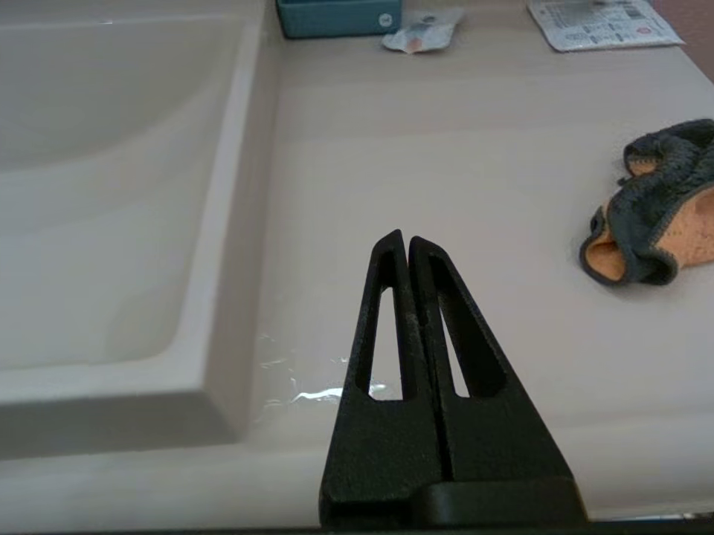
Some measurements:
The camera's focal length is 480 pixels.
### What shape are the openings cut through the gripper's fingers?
Long and tapered, roughly triangular

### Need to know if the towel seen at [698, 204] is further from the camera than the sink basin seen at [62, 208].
No

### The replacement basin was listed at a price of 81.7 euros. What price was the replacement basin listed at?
The replacement basin was listed at 81.7 euros.

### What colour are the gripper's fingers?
Black

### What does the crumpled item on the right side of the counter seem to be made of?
Fabric

